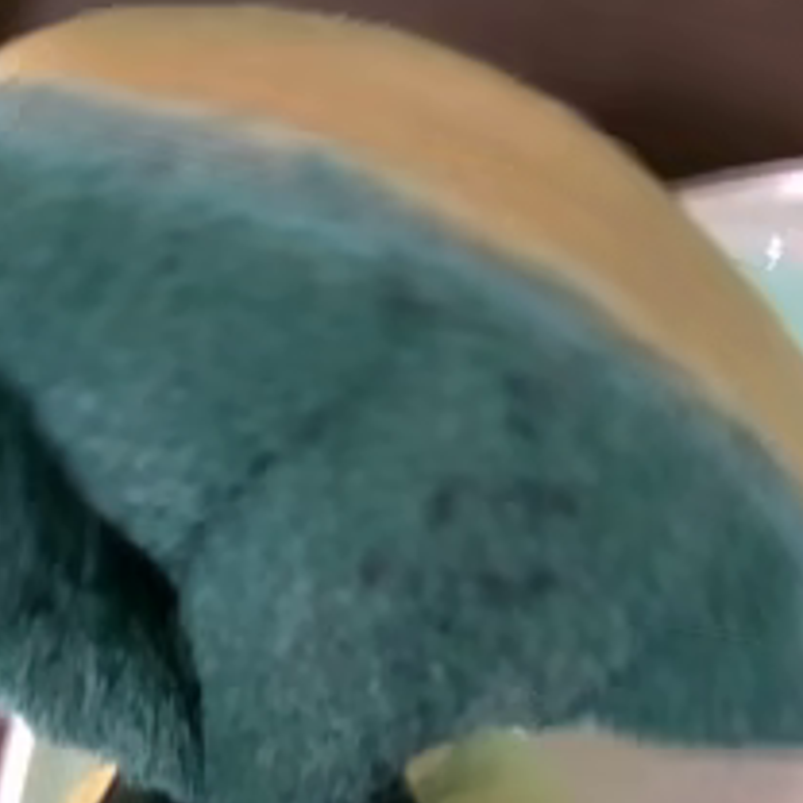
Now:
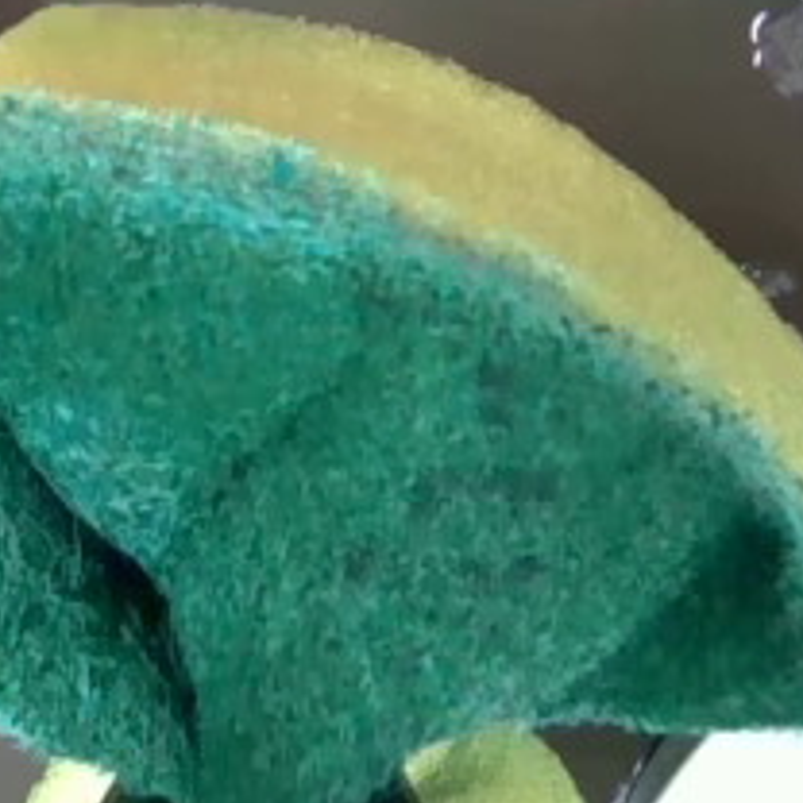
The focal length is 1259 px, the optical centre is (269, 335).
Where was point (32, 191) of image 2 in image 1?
moved
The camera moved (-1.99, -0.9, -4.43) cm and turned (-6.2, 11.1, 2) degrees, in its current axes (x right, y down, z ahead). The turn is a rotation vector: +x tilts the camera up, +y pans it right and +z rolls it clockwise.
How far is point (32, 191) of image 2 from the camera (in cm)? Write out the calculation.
Match in image 1: it moved, so can't triangulate
Depth by eye ~ 6.7 cm
